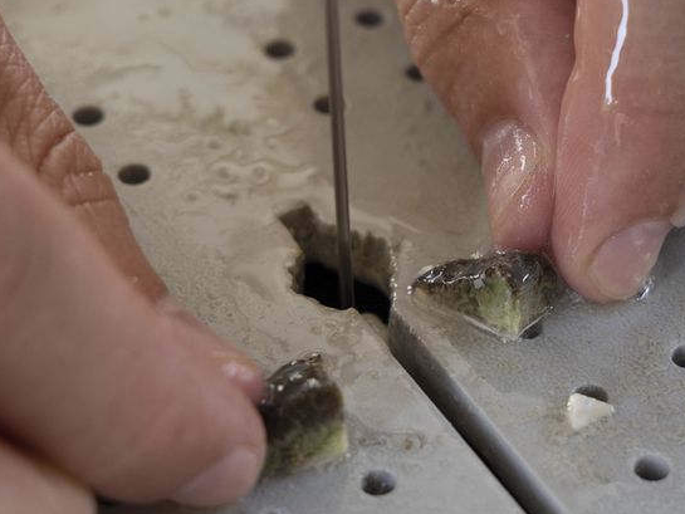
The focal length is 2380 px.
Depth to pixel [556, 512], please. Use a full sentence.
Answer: The range from the camera to pixel [556, 512] is 22 centimetres.
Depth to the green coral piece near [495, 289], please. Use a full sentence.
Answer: The range from the camera to the green coral piece near [495, 289] is 24 centimetres.
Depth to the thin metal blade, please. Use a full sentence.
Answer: The range from the camera to the thin metal blade is 25 centimetres.
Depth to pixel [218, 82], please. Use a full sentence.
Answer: The range from the camera to pixel [218, 82] is 27 centimetres.
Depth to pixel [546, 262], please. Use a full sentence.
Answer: The range from the camera to pixel [546, 262] is 25 centimetres.
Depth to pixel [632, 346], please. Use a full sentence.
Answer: The range from the camera to pixel [632, 346] is 24 centimetres.
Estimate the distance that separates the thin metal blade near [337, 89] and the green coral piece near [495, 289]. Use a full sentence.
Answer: Between the thin metal blade near [337, 89] and the green coral piece near [495, 289], the distance is 3 centimetres.
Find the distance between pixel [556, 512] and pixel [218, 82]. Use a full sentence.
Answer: In the real scene, pixel [556, 512] and pixel [218, 82] are separated by 7 centimetres, point to point.
